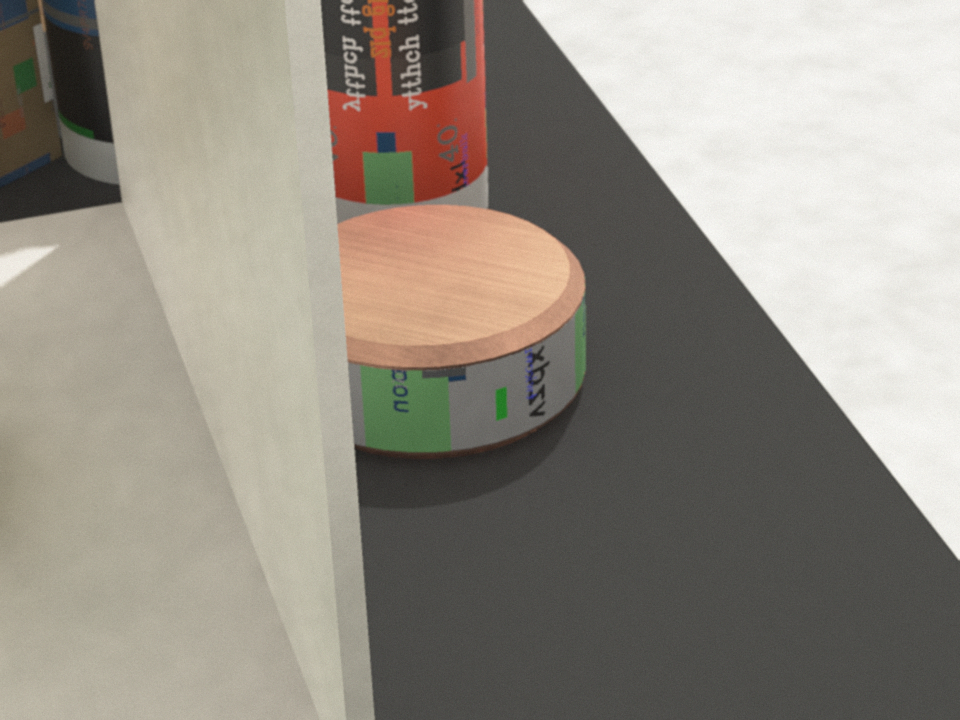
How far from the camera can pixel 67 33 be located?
2.159ft

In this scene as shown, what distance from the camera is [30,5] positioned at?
666mm

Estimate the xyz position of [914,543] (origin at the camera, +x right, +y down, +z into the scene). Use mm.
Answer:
(106, 45, 501)

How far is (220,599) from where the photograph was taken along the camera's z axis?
1.578 ft

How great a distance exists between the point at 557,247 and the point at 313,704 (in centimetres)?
16.5

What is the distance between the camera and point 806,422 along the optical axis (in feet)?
1.80

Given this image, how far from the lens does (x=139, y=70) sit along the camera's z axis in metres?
0.54

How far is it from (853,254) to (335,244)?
1615 mm

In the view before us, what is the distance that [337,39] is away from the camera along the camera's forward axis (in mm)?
604

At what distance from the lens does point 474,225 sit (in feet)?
1.88

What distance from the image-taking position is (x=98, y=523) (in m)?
0.51

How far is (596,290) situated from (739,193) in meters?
1.45

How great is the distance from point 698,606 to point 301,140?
188mm

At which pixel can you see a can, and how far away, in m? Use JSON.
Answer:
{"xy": [457, 329], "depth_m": 0.526}

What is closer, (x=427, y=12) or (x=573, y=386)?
(x=573, y=386)

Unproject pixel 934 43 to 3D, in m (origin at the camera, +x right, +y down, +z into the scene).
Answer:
(0.518, -0.361, 2.334)

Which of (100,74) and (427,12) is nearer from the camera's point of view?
(427,12)

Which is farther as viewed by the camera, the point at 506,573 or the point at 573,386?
the point at 573,386
